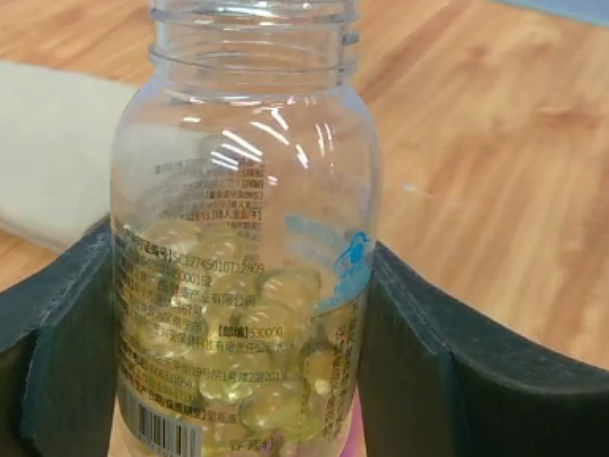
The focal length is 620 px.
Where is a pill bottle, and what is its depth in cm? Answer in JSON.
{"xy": [245, 191], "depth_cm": 9.9}
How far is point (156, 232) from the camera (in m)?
0.103
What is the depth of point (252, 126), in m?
0.097
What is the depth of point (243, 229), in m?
0.100
